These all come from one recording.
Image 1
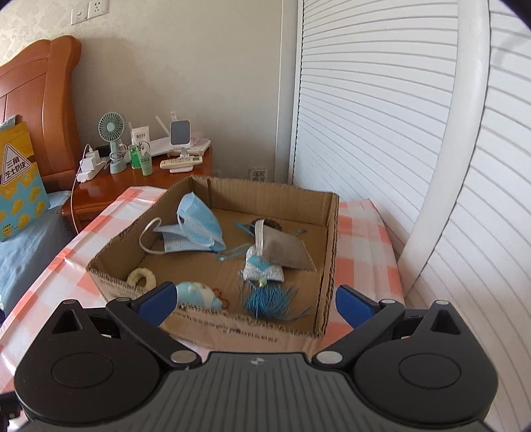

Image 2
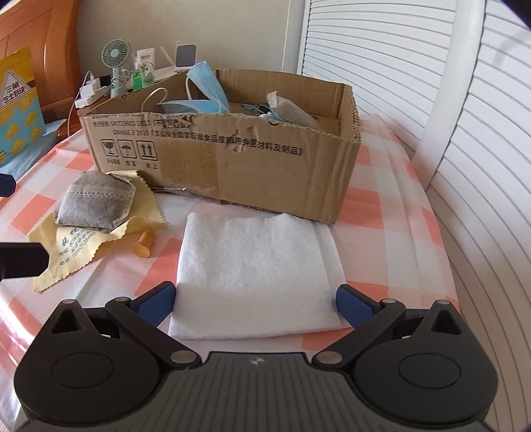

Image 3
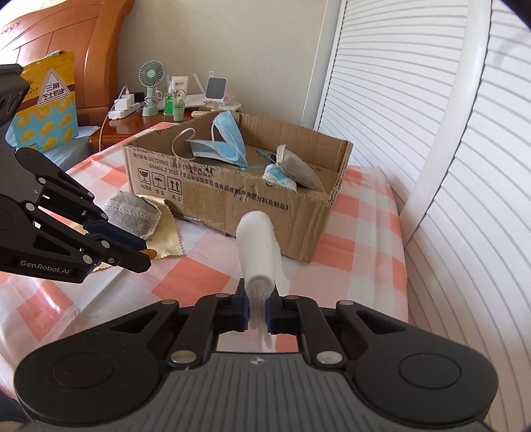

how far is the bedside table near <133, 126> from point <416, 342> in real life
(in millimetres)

868

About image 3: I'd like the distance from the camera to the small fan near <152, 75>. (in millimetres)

713

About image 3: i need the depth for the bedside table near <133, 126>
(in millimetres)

696

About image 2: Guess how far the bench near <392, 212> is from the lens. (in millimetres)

213

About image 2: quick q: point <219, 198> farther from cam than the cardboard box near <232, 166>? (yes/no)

yes

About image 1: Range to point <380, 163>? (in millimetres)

438

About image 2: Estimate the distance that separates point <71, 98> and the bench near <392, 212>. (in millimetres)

966

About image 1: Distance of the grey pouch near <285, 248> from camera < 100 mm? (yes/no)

no

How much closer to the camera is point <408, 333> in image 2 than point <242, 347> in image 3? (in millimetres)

102

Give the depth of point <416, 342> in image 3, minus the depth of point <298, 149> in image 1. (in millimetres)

-886

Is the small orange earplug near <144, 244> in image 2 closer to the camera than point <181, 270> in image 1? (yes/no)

yes

